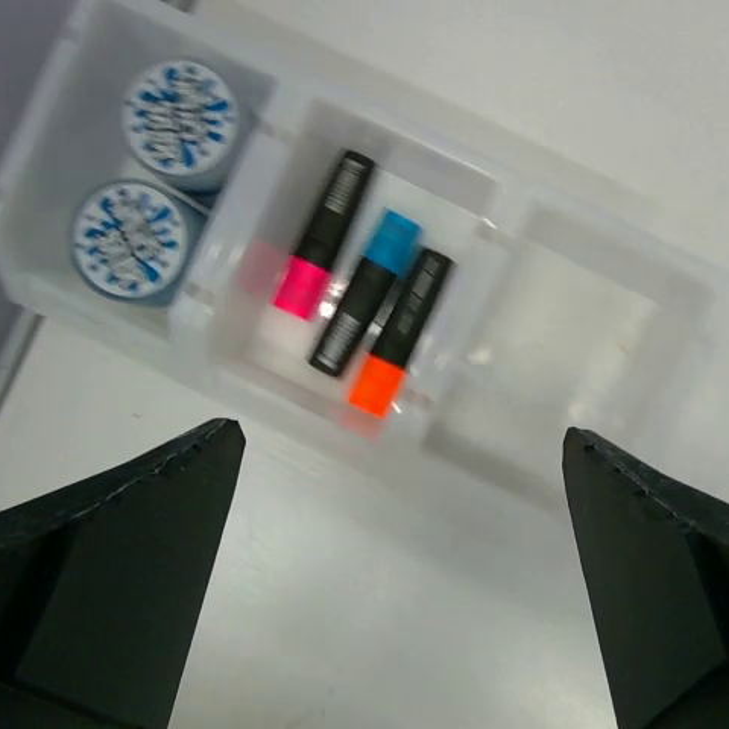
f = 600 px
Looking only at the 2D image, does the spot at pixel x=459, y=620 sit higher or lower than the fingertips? In the 2D image, the spot at pixel x=459, y=620 appears lower than the fingertips.
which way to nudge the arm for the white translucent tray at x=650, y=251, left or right Right, as far as I can tell.
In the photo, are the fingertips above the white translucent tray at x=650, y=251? No.
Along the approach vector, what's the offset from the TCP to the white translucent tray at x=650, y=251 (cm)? Around 15.2 centimetres forward.
